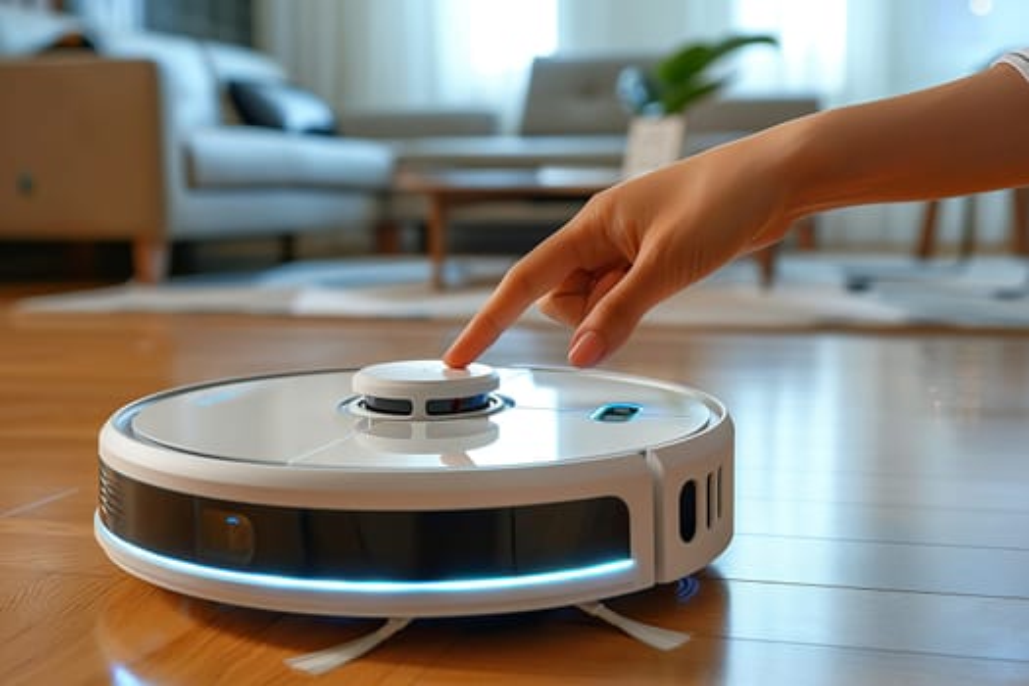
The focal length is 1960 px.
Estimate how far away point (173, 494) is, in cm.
107.9
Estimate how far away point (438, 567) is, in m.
1.05
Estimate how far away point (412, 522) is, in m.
1.05
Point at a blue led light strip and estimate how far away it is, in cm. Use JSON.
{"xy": [363, 585], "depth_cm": 104.7}
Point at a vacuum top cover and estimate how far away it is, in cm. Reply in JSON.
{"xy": [420, 420], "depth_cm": 112.2}
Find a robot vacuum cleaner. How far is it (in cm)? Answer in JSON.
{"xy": [418, 490], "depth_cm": 104.5}
